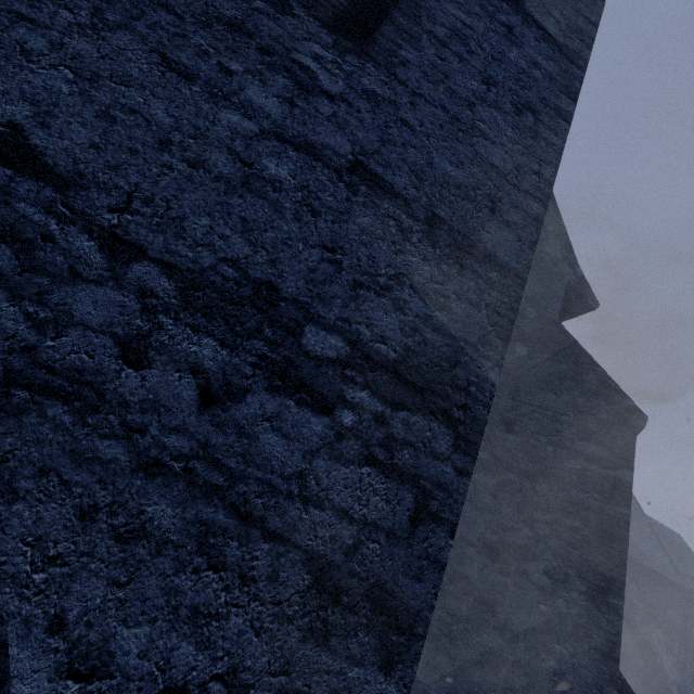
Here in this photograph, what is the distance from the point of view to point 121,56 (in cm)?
164

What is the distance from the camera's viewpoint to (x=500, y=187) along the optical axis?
7.29 ft

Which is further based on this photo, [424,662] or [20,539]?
[424,662]

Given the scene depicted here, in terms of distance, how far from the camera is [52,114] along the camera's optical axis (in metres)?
1.48

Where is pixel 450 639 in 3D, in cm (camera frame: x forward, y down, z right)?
(367, 309, 110)

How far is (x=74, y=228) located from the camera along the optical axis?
4.55 ft

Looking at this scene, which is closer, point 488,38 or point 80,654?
point 80,654

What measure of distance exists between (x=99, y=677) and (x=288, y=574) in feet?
2.03

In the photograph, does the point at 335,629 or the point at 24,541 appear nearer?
the point at 24,541

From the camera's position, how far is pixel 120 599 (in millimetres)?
1141

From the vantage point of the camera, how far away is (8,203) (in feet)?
4.39

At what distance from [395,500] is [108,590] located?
1.06 m

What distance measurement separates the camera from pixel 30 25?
1546 mm

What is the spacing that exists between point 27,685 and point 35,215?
1.58 m

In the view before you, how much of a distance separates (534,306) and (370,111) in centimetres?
439

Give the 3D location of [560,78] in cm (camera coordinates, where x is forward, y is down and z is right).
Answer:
(277, -214, 170)

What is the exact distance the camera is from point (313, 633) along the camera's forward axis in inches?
50.5

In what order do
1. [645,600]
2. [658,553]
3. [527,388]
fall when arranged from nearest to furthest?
1. [527,388]
2. [645,600]
3. [658,553]

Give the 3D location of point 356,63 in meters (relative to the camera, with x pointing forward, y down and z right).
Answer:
(2.11, -1.73, 0.06)

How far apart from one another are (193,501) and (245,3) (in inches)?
102

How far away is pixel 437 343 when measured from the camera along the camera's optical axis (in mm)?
1773

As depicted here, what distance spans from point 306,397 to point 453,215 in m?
1.38

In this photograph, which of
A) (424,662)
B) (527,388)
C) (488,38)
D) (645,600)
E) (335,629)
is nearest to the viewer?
(335,629)
